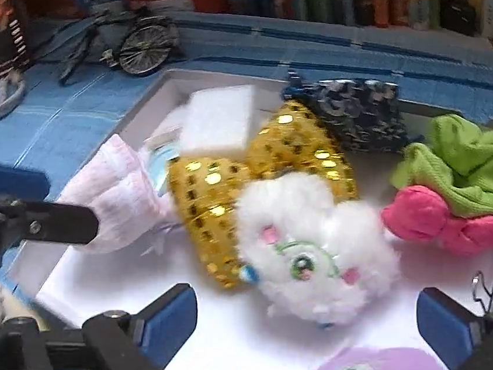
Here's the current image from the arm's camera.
> Rotate the picture 90 degrees anticlockwise: which edge, top or bottom, is the green scrunchie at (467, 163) now closer to?
Top.
> Along the image's horizontal, which way should someone push the white fluffy plush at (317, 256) to move it toward the green scrunchie, left or right?
Right.
